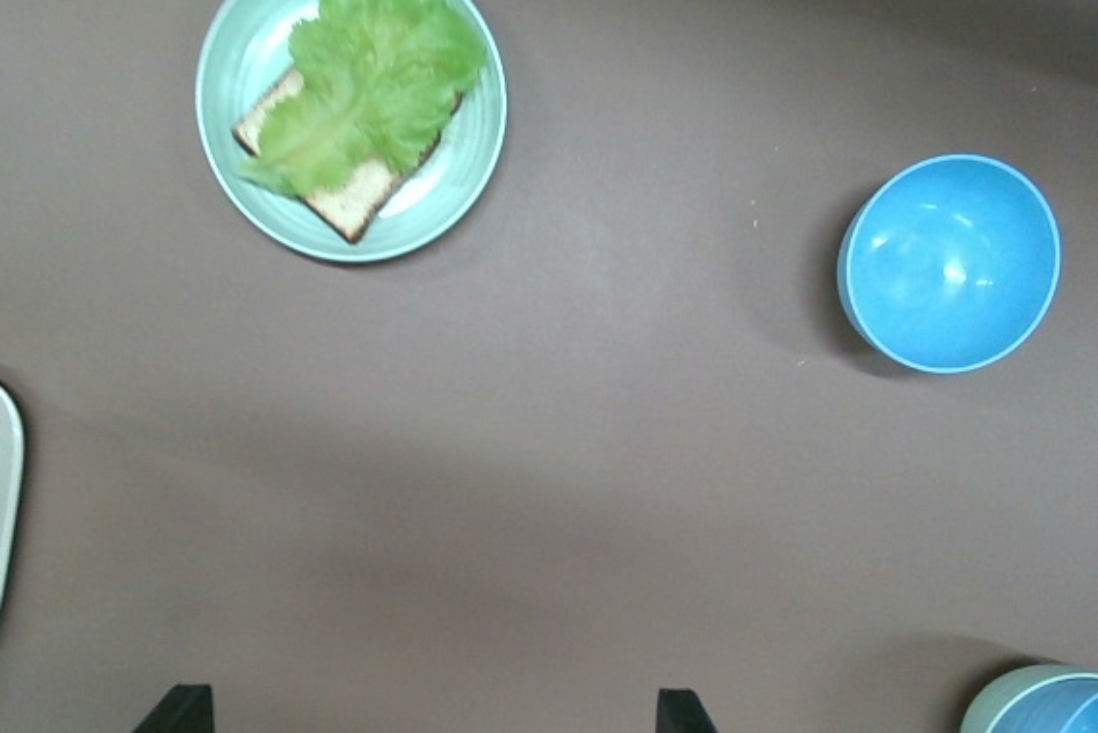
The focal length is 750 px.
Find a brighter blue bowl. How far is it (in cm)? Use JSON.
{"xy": [950, 258], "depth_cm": 49.9}
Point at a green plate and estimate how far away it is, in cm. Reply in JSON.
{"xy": [244, 55], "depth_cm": 49.1}
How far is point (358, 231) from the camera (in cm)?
49.9
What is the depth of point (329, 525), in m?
0.539
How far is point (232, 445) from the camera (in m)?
0.533
